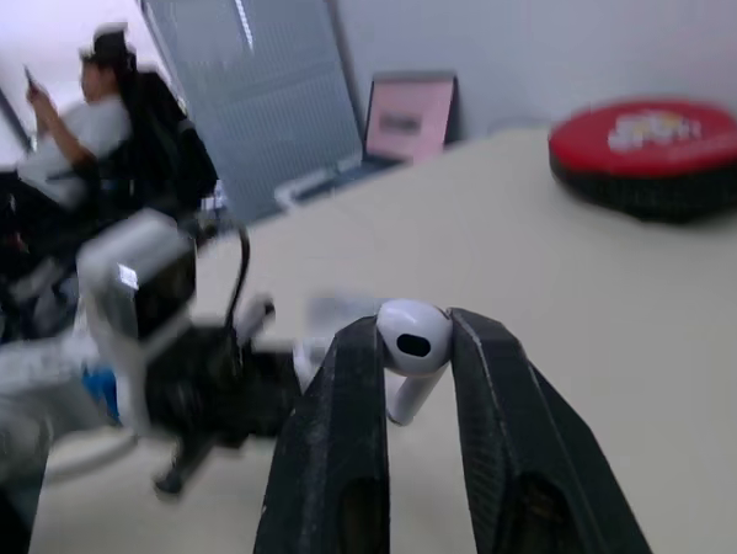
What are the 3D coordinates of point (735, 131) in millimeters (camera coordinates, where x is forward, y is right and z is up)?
(459, 359, 143)

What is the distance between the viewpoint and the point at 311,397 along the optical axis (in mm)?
72

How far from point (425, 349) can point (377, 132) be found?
1150 mm

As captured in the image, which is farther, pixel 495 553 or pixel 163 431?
pixel 163 431

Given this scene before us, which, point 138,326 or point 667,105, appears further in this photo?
point 667,105

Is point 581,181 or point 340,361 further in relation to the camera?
point 581,181

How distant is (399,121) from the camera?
1.112m

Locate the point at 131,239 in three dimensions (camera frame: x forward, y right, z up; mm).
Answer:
(206, -102, 16)

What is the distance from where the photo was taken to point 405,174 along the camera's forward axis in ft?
2.606

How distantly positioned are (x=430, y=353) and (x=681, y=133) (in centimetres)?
52.3

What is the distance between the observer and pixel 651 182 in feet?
1.501

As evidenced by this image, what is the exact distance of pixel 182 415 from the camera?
22.3cm

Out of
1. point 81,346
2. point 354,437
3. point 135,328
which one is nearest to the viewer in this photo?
point 354,437

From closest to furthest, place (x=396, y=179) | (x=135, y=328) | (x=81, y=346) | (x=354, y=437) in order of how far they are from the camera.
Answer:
1. (x=354, y=437)
2. (x=135, y=328)
3. (x=81, y=346)
4. (x=396, y=179)

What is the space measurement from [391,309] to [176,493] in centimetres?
18.5

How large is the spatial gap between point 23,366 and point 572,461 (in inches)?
12.45

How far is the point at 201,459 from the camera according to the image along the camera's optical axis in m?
0.228

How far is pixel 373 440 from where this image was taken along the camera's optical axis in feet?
0.203

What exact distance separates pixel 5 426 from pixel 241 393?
0.150 meters

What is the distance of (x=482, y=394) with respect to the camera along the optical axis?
0.072 meters

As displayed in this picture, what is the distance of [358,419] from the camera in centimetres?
6.5

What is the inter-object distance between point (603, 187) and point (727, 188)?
0.356 feet

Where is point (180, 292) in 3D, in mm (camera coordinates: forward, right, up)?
(226, -89, -7)
